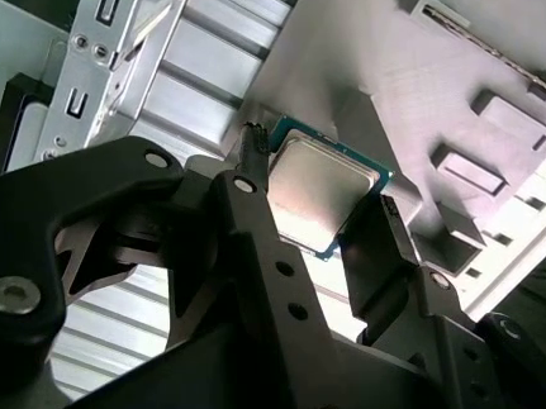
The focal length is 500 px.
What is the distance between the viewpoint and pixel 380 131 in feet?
0.953

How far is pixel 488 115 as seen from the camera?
34.6 centimetres

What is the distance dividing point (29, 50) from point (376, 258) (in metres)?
0.148

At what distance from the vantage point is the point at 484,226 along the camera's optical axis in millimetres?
406

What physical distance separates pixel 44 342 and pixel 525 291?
165.1cm

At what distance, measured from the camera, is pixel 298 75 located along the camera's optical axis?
346 mm

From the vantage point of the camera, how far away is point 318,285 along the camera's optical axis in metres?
0.445

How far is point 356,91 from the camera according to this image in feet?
1.148

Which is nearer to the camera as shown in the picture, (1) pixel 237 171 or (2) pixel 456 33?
(1) pixel 237 171

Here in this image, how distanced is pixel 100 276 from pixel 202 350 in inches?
1.80

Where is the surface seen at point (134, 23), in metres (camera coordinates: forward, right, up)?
(0.178, -0.049, 0.064)

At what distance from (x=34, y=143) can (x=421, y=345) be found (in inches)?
6.40

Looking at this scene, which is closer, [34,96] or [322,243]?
[322,243]

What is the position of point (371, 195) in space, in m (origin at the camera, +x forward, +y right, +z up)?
(0.157, 0.031, 0.003)

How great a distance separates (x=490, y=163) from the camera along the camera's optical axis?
1.233 feet

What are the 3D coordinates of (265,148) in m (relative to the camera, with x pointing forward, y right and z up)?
(0.146, -0.002, 0.016)

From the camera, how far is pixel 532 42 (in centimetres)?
33.1

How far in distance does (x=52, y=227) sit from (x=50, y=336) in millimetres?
22

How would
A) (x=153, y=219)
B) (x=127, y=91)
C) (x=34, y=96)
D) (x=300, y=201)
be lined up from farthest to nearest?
1. (x=127, y=91)
2. (x=34, y=96)
3. (x=300, y=201)
4. (x=153, y=219)

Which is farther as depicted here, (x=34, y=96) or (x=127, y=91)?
(x=127, y=91)

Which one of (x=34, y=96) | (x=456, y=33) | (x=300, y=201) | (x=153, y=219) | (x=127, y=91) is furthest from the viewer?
(x=127, y=91)

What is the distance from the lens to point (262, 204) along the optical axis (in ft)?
0.358

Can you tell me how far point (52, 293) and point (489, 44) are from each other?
33.7 cm
